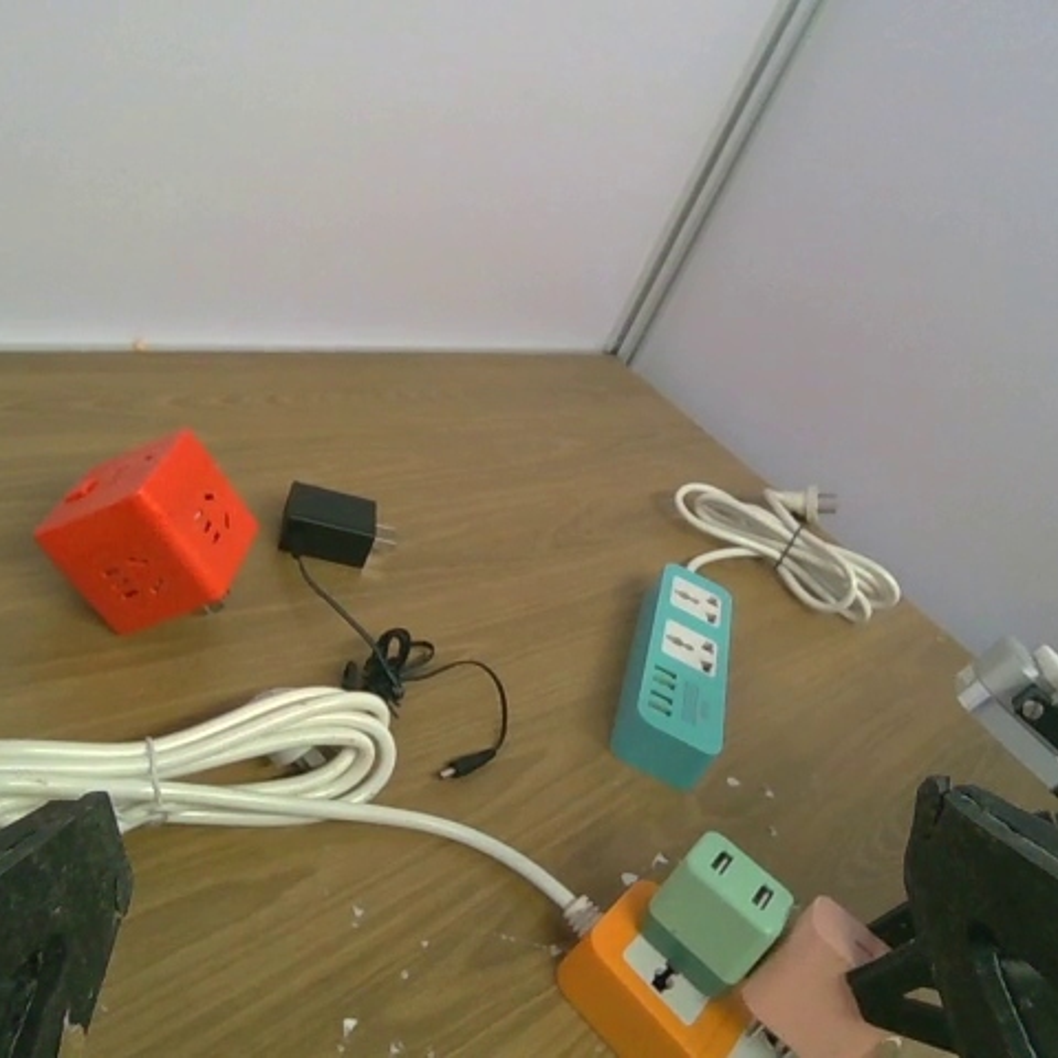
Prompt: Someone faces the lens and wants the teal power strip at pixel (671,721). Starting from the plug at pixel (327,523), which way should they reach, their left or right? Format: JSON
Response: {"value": "left"}

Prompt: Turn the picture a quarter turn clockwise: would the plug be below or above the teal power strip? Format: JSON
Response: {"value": "above"}

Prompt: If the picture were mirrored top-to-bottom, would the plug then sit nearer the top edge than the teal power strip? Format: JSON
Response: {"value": "no"}

